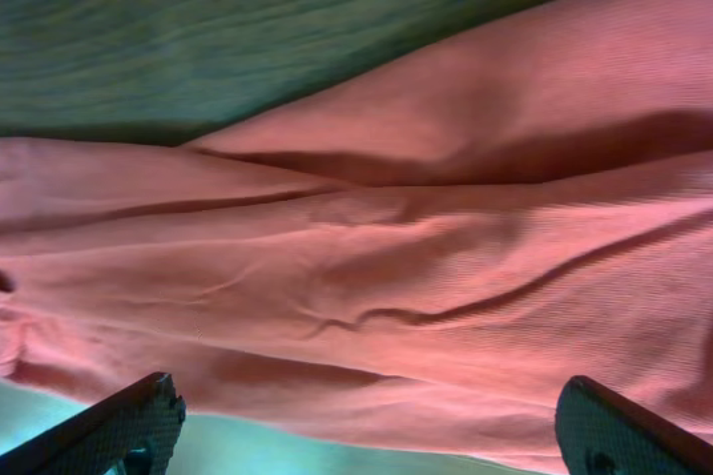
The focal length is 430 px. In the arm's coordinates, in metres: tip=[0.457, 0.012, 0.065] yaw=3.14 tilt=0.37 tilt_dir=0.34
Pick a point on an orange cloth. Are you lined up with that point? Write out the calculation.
Orange cloth: pixel (492, 225)
Going straight down, the gripper lands at: (420, 280)
Gap right in the image ≈ 0.017 m
Gap up in the image ≈ 0.021 m
Image right, in the arm's axes = (cos(yaw), sin(yaw)) = (cos(3.14), sin(3.14)) = (-1.000, 0.002)
Image up, in the arm's axes = (-sin(yaw), cos(yaw)) = (-0.002, -1.000)
Move = gap right × image right + gap up × image up = 0.017 × (-1.000, 0.002) + 0.021 × (-0.002, -1.000) = (-0.017, -0.021) m
New position = tip + move = (0.457, 0.012) + (-0.017, -0.021) = (0.440, -0.009) m
Distance to move = √((-0.017)² + (-0.021)²) = 0.027 m
Lined up (within 0.02 m)? 0.027 ≥ 0.02, so no
